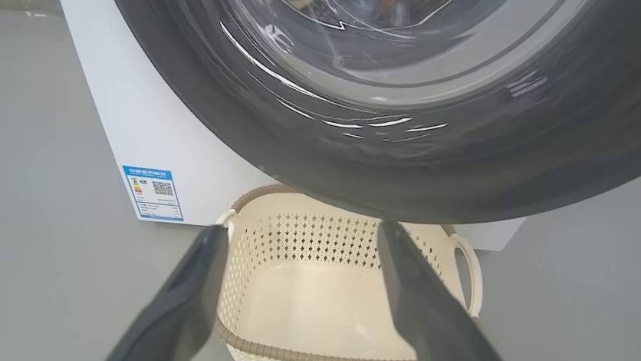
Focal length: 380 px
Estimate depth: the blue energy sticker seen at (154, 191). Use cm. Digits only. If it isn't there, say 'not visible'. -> 52.3
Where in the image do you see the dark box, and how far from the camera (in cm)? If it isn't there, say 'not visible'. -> not visible
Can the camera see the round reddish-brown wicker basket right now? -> No
